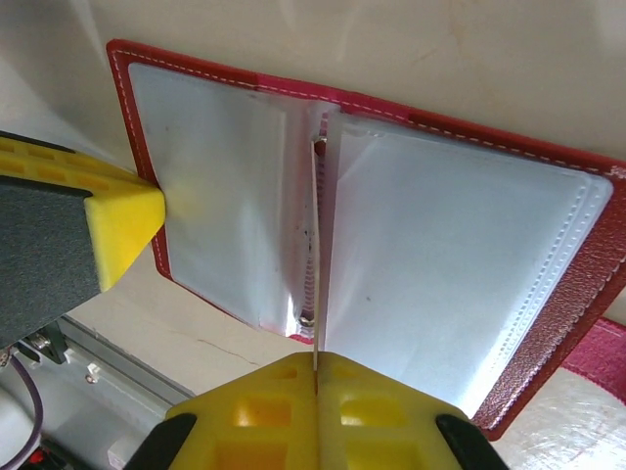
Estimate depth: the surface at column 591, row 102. That's 7.6 cm.
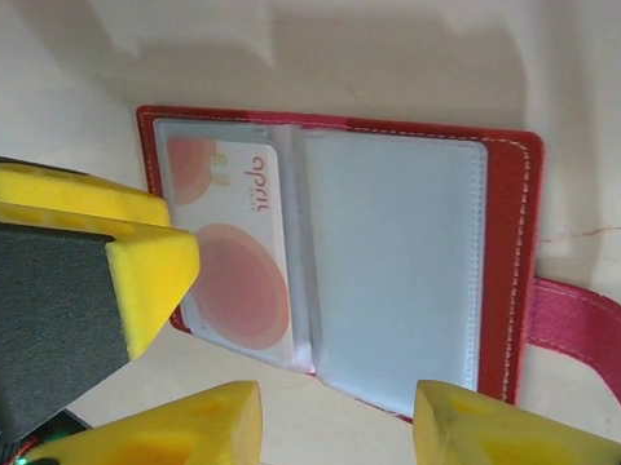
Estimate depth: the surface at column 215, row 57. That's 17.9 cm.
